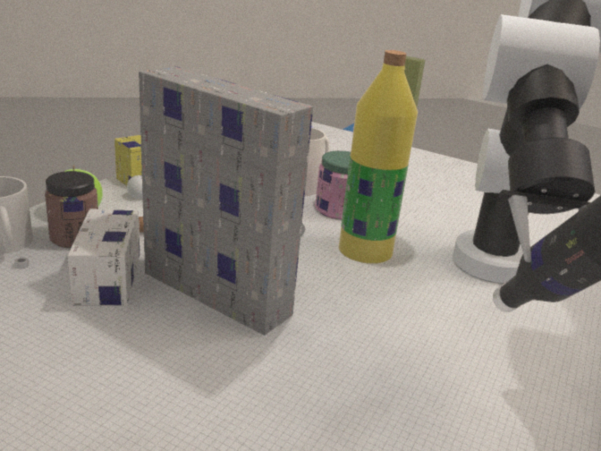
1. I need to know if the jar at pixel x=68, y=204 is closer than 130 centimeters to the camera. True or false?
true
2. What depth would a depth sensor at the camera report for point x=536, y=350? No need to be exact. Answer in a sentence.
Point x=536, y=350 appears at a camera distance of 76 centimeters.
3. From where this photo was taken, how far away is the box at pixel x=224, y=192? No need to be exact. Answer in a sentence.
From the lens, the box at pixel x=224, y=192 is about 70 centimeters away.
4. From the camera's point of view, is the ball at pixel x=135, y=186 or point x=128, y=220 farther away? Answer in a sentence.
In terms of distance to the camera, between point x=128, y=220 and the ball at pixel x=135, y=186 the larger belongs to the ball at pixel x=135, y=186.
5. Give me the range from the camera to point x=359, y=223. No need to be exact. Answer in a sentence.
Seen from the camera, point x=359, y=223 lies at a depth of 90 centimeters.
6. Now find how far the jar at pixel x=68, y=204 is from the ball at pixel x=135, y=186. No need to be exact. Answer in a sentence.
Between the ball at pixel x=135, y=186 and the jar at pixel x=68, y=204, the distance is 19 centimeters.
7. distance camera point x=319, y=378
No need to be exact. Answer in a sentence.
Measured from the camera, point x=319, y=378 is 68 centimeters away.
8. What's the camera depth reading for point x=322, y=140? No need to be exact. Answer in a sentence.
The distance between the camera and point x=322, y=140 comes out to 110 centimeters.
